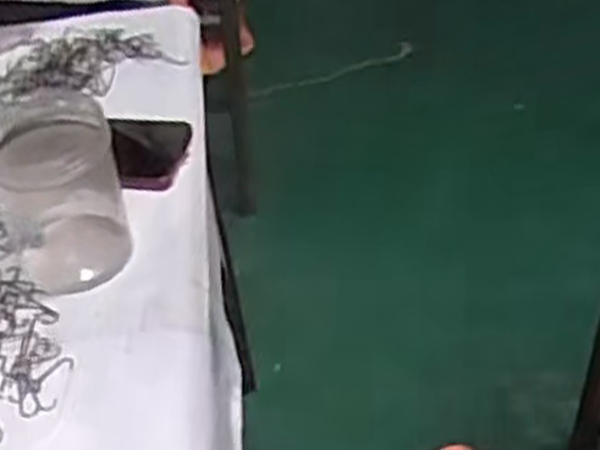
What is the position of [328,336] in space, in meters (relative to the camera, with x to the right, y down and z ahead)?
(0.049, 0.198, 1.680)

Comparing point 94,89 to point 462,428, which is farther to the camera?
point 462,428

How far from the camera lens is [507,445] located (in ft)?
4.93

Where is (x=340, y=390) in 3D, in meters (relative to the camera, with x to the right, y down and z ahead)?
(0.072, 0.298, 1.705)

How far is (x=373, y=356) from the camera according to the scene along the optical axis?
171.9 centimetres

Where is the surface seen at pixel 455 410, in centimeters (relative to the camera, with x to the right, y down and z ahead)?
(27.0, 32.4, 166.9)

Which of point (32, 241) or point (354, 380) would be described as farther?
point (354, 380)

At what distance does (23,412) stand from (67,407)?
0.099ft

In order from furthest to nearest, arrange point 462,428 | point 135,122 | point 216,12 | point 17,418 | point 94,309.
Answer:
point 216,12
point 462,428
point 135,122
point 94,309
point 17,418

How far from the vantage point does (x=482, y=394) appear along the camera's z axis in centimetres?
168.9

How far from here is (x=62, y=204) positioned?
69.9 cm

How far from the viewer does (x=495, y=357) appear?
1.72 m

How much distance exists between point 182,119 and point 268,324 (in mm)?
869

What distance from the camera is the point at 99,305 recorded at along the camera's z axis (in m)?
0.65

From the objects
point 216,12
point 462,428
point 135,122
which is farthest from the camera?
point 216,12

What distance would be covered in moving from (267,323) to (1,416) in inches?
41.46

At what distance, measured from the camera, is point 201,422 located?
22.82 inches

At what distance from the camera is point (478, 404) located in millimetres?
1687

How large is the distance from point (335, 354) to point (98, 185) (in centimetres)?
106.2

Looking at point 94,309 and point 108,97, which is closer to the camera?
point 94,309

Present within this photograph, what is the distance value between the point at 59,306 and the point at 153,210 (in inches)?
4.55

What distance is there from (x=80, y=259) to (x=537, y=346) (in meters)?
1.19

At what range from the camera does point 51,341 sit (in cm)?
62.4
